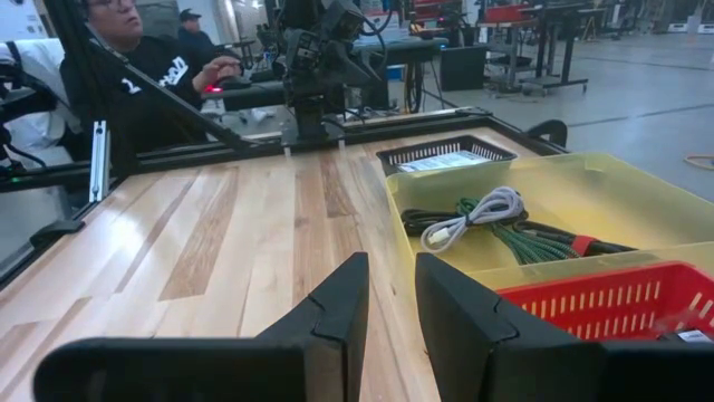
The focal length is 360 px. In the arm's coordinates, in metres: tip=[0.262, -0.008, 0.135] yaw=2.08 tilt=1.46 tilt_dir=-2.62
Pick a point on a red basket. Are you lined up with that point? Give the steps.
Red basket: pixel (638, 303)
Where the gripper would land if lowered straight down: below the picture
Gap right in the picture: about 0.179 m
Gap up in the picture: about 0.106 m
Picture right, in the arm's axes = (cos(yaw), sin(yaw)) = (cos(2.08), sin(2.08)) = (-0.487, 0.873)
Picture up, in the arm's axes = (-sin(yaw), cos(yaw)) = (-0.873, -0.487)
Move = gap right * picture right + gap up * picture up = 0.179 * (-0.487, 0.873) + 0.106 * (-0.873, -0.487) = (-0.180, 0.105) m
New position = tip + move = (0.262, -0.008) + (-0.180, 0.105) = (0.082, 0.097) m
Distance to move = sqrt((-0.180)^2 + 0.105^2) = 0.208 m
Lined up (within 0.02 m)? 0.208 >= 0.02, so no
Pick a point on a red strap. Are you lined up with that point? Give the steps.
Red strap: pixel (581, 241)
Where the gripper would land if lowered straight down: below the picture
Gap right in the picture: about 0.186 m
Gap up in the picture: about 0.191 m
Picture right, in the arm's axes = (cos(yaw), sin(yaw)) = (cos(2.08), sin(2.08)) = (-0.487, 0.873)
Picture up, in the arm's axes = (-sin(yaw), cos(yaw)) = (-0.873, -0.487)
Move = gap right * picture right + gap up * picture up = 0.186 * (-0.487, 0.873) + 0.191 * (-0.873, -0.487) = (-0.257, 0.069) m
New position = tip + move = (0.262, -0.008) + (-0.257, 0.069) = (0.005, 0.061) m
Distance to move = sqrt((-0.257)^2 + 0.069^2) = 0.266 m
Lined up (within 0.02 m)? 0.266 >= 0.02, so no
